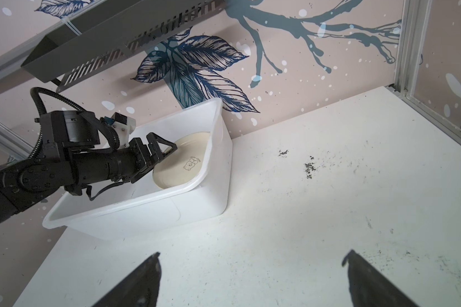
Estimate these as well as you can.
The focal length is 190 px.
For the white plastic bin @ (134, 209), what's the left/right correction for the gripper? Give it in centimeters. No need to be exact. Count right as positive.
=> -24
The white plastic bin: still ahead of the fingertips after they advance 29 cm in the direction they face?
=> no
